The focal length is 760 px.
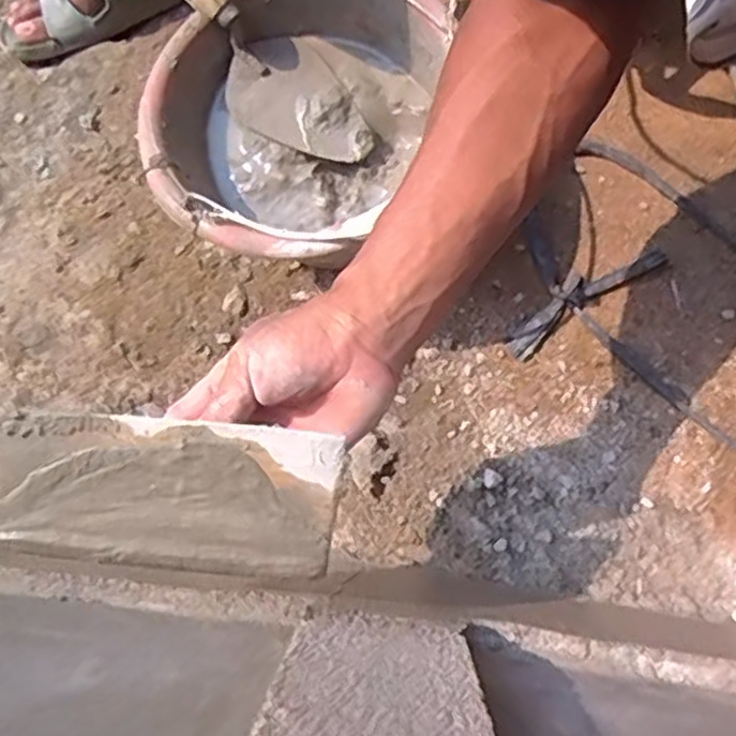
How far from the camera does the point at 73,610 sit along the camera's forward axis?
0.46 meters

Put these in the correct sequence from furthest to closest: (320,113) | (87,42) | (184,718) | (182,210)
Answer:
(87,42)
(320,113)
(182,210)
(184,718)

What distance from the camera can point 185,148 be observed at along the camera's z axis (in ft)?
1.95

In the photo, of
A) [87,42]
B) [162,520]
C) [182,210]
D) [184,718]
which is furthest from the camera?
[87,42]

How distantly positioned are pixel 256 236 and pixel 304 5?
0.699 ft

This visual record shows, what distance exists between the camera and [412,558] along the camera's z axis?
2.007ft

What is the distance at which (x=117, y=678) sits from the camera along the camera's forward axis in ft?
1.18

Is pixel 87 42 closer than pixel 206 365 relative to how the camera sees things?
No

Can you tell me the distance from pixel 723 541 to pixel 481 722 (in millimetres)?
367

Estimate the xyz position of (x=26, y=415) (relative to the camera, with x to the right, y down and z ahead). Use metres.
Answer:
(-0.154, 0.020, 0.349)

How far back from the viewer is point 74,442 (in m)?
0.36

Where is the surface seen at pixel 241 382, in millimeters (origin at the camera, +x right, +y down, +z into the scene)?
(-62, 6, 378)

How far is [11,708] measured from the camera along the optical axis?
31.5 cm

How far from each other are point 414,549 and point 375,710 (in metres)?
0.30

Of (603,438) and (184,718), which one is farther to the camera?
(603,438)

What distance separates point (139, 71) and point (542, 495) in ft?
1.83

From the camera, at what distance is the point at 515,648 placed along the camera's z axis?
47.0cm

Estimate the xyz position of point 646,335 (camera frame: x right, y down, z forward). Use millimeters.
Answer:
(224, -28, 612)

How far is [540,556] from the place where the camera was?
59.8cm

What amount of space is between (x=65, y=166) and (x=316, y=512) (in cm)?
49.4

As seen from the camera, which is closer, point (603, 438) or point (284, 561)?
point (284, 561)

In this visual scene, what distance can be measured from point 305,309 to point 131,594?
0.22 metres

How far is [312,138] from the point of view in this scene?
59.2 cm
